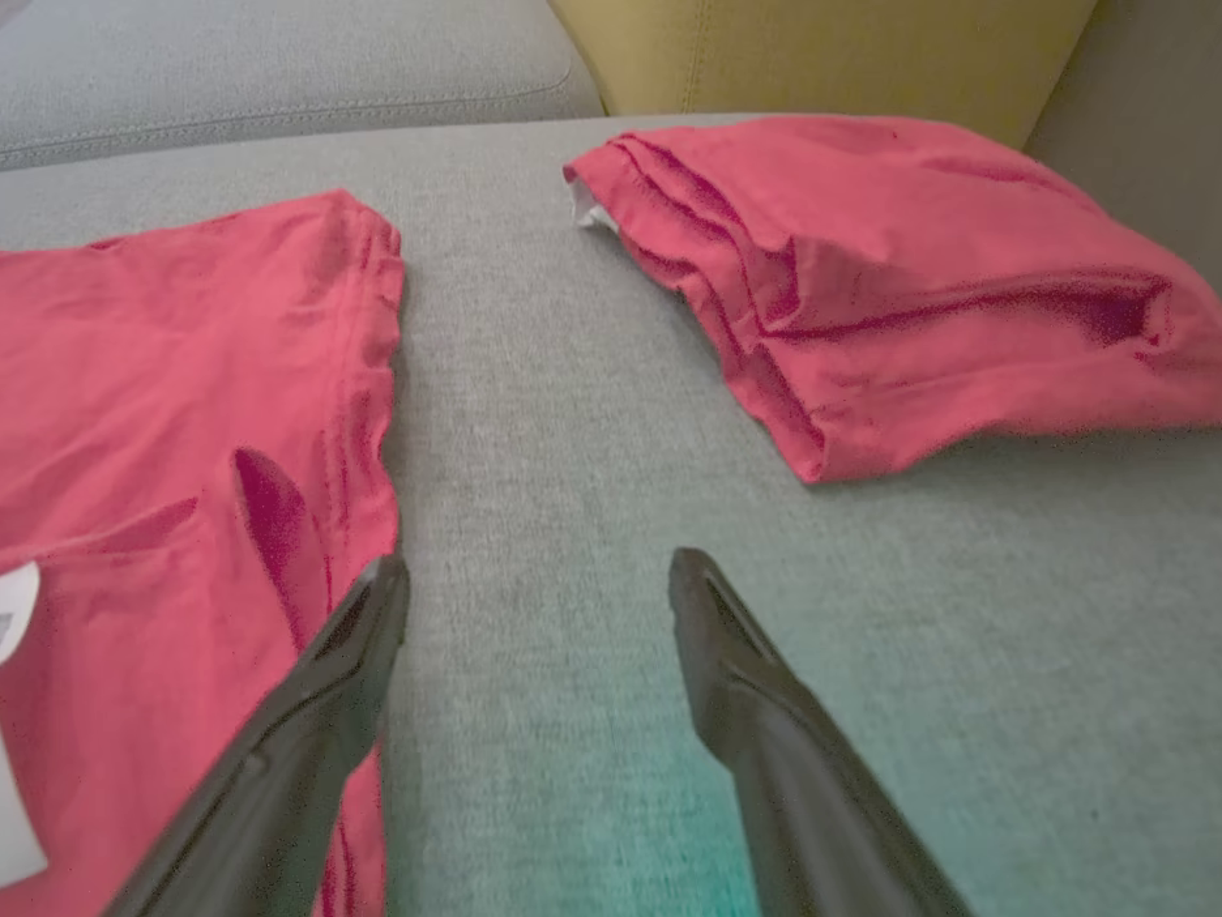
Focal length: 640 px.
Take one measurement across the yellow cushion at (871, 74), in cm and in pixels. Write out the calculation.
True size ≈ 33.0 cm
Edge pixels: (592, 74), (1060, 74)
Size in the image = 1060 - 592 = 468 px
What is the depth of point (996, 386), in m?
0.146
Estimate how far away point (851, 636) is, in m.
0.132
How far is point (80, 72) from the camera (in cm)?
43.9
